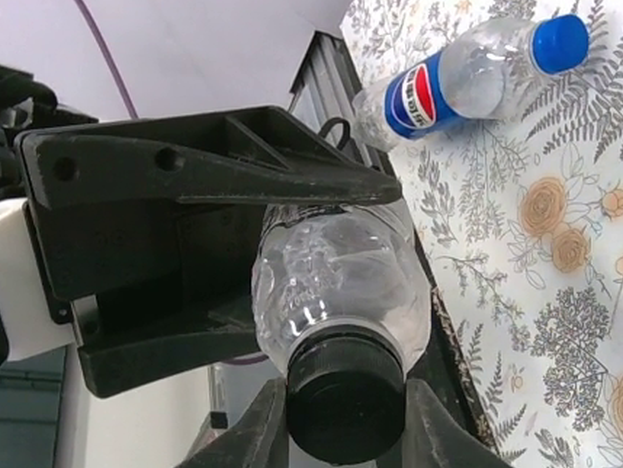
The true width of the blue cap located at x=561, y=39 is 3.2 cm.
In terms of distance to the camera, between the black cap located at x=344, y=414 and the blue label the larger belongs to the blue label.
Judging by eye, the blue cap located at x=561, y=39 is 32.6 cm from the camera.
Taking depth into account, the blue cap located at x=561, y=39 and the black cap located at x=344, y=414 are 29.1 cm apart.
To grasp the black cap located at x=344, y=414, the gripper must open about 2.7 cm.
